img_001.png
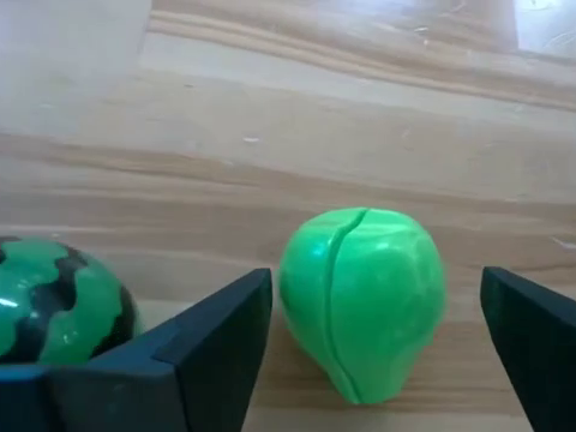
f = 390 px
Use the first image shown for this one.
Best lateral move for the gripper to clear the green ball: right.
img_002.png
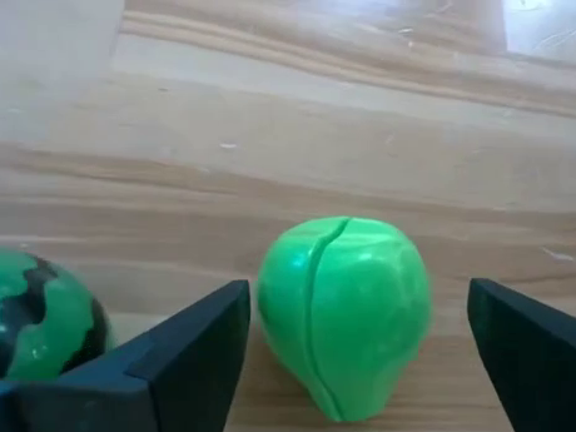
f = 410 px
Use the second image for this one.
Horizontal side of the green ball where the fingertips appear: right
